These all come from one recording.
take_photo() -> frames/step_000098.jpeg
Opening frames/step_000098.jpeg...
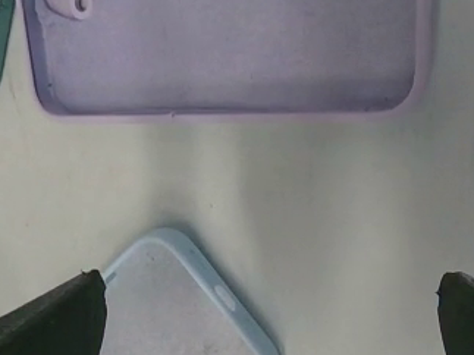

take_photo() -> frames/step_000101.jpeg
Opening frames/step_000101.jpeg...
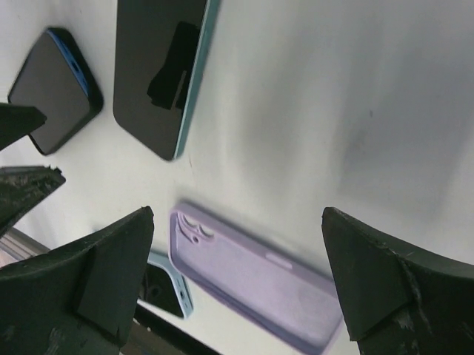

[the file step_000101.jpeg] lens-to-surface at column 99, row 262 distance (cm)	9
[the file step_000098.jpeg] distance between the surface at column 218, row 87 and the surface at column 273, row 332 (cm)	9
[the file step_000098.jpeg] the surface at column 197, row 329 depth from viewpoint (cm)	23
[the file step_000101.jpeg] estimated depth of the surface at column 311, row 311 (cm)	21
